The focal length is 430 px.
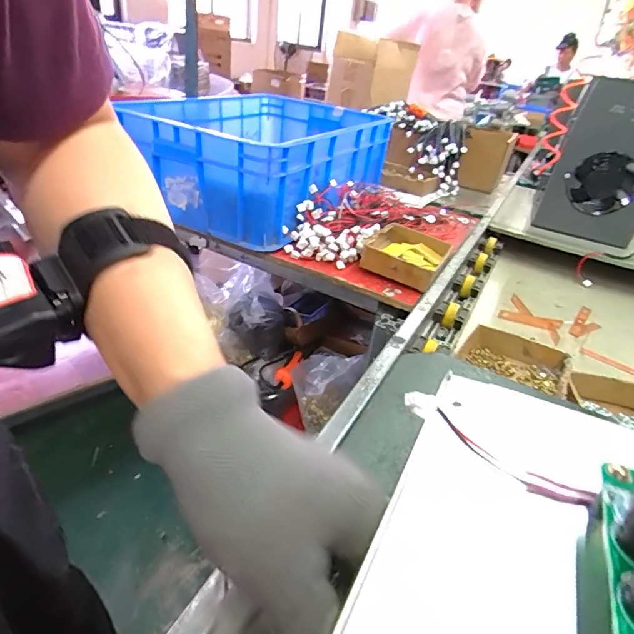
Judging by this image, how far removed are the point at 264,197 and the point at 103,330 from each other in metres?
0.606

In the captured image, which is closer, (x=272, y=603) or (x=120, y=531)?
(x=272, y=603)

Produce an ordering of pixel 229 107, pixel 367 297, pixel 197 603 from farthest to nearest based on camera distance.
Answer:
pixel 229 107 > pixel 367 297 > pixel 197 603

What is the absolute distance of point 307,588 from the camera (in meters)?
0.156

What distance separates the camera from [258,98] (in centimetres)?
128.3

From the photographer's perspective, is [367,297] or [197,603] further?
[367,297]

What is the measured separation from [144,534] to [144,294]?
3.717ft

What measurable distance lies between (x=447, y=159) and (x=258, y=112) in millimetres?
577

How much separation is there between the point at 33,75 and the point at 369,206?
875 mm

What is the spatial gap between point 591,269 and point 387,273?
0.681 m

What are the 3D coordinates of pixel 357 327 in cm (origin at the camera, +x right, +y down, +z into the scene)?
(11.5, 2.9, 122.1)

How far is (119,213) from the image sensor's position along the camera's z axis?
22.6cm

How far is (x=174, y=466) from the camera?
0.169 meters

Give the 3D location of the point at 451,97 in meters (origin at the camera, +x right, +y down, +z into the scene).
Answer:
(0.663, -1.084, 2.150)

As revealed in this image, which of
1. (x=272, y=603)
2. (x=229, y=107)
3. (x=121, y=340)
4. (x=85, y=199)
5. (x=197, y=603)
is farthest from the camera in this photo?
(x=229, y=107)

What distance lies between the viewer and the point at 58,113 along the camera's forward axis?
8.96 inches

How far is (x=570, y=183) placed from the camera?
3.636 feet

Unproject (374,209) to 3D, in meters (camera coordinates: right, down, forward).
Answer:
(0.132, -0.247, 1.000)

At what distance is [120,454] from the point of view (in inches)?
51.59

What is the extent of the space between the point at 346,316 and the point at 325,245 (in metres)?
0.456

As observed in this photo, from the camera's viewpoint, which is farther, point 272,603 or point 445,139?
point 445,139

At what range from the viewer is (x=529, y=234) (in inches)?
43.98

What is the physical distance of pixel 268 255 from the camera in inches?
32.55
